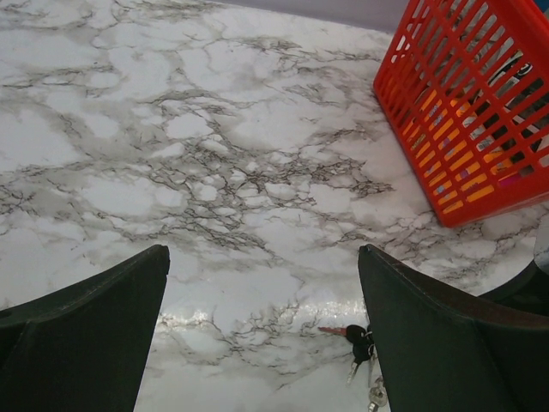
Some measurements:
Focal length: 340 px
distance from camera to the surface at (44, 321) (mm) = 71
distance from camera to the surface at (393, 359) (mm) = 107
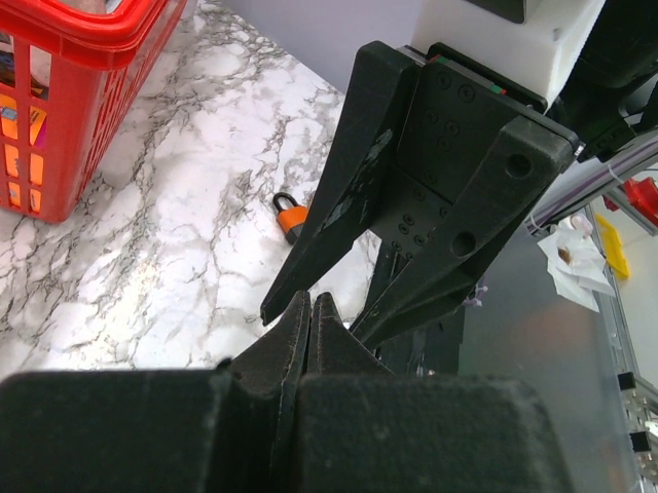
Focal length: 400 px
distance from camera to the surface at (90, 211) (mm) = 386
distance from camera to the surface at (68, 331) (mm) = 327
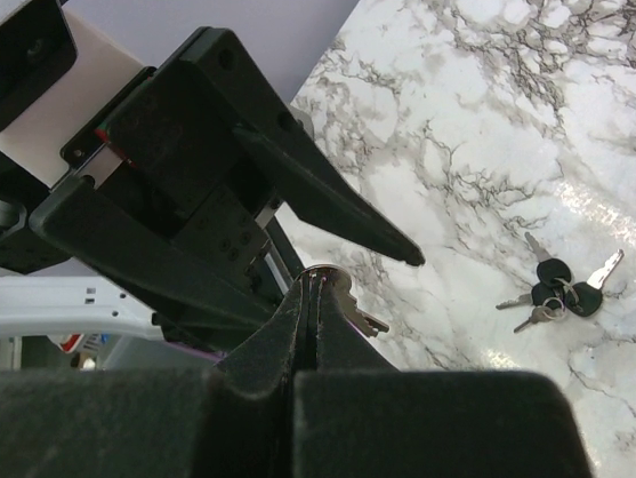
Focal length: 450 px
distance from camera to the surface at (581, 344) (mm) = 310
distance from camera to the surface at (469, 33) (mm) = 454
